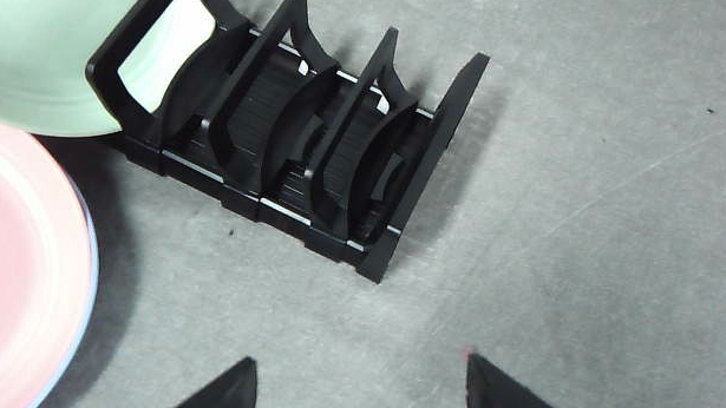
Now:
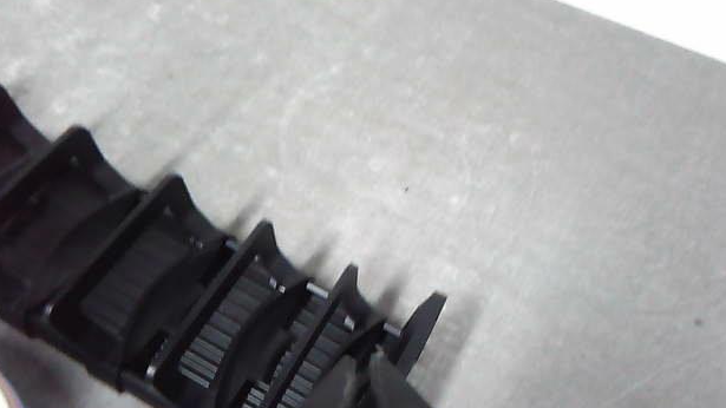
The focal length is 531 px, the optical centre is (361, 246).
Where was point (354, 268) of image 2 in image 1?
[395, 31]
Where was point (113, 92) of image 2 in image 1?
out of view
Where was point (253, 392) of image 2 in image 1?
[291, 174]
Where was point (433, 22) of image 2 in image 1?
out of view
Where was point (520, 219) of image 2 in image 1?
[543, 16]
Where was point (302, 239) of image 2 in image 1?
[324, 35]
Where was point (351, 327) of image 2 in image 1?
[383, 111]
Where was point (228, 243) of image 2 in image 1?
[252, 31]
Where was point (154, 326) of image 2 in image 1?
[188, 108]
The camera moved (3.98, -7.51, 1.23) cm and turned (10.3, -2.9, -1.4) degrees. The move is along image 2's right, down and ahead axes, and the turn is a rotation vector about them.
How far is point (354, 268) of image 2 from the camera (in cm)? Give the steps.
In image 1: (395, 31)
Lens distortion: small
Without the rotation = (395, 31) rotated by (-10.3, 2.9, 1.4) degrees = (423, 136)
Disparity in y = 136 - 268 = -132 px
Pixels from centre = 136 - 246 = -110 px
Depth = (focal length · move down - pixels from centre · move ahead) / disparity = (531 · (-7.51) - (-110) · 1.23) / (-132) = (-3987.81 - (-135.3)) / (-132) = -3852.51 / (-132) = 29.2 cm
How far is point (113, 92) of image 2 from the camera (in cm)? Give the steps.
In image 1: out of view, so can't triangulate
Depth by eye ≈ 44.6 cm
